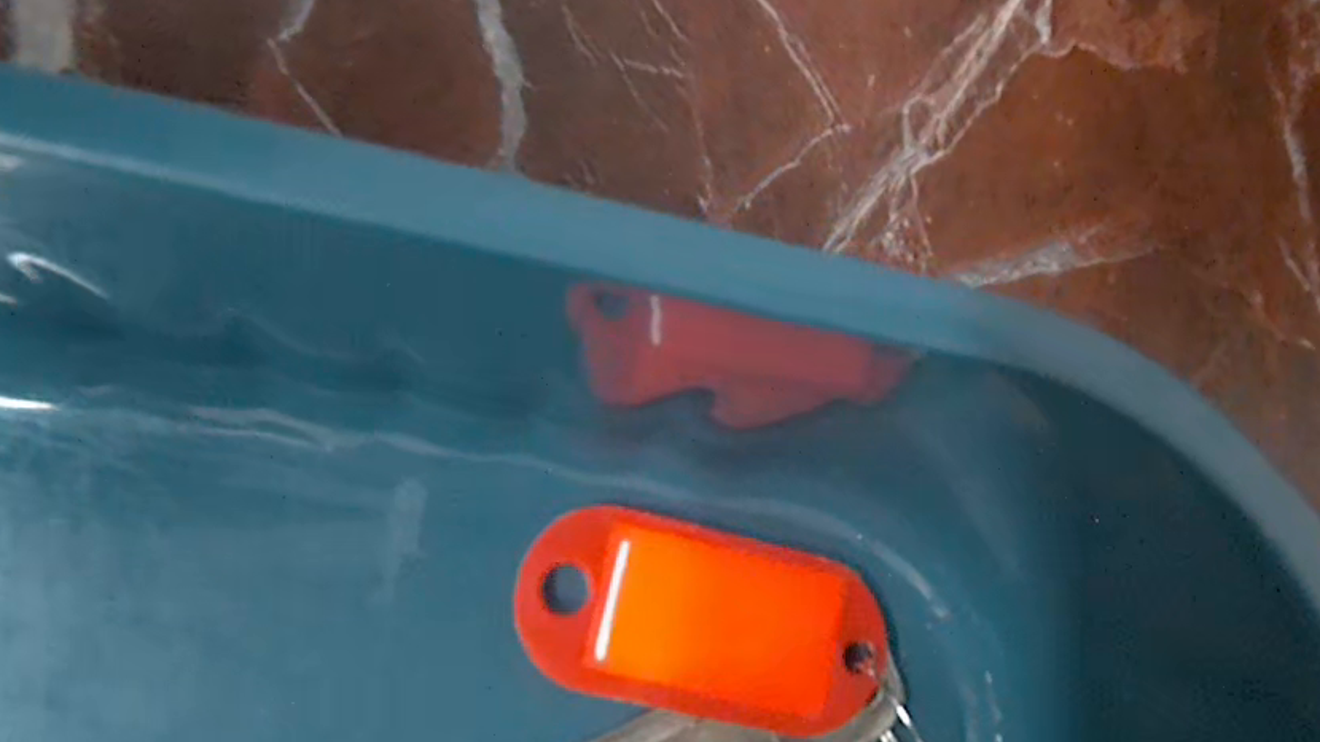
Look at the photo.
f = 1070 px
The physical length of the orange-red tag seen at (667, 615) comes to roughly 4.9 cm.
